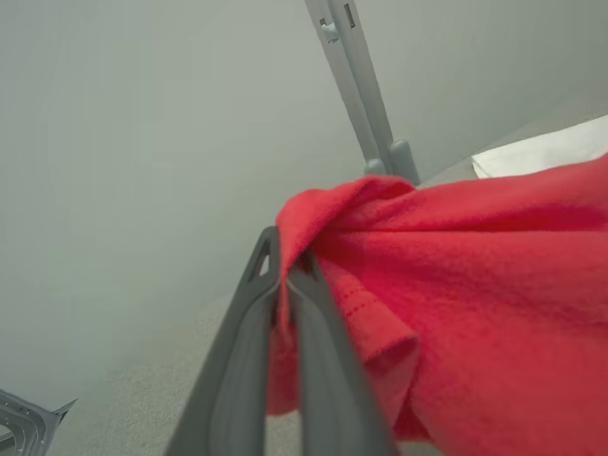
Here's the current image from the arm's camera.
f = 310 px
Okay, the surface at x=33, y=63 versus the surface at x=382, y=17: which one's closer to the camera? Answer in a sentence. It's the surface at x=33, y=63.
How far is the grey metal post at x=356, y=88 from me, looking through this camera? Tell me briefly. About 53.8cm.
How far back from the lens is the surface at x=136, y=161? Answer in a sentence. It's roughly 47.8cm from the lens.
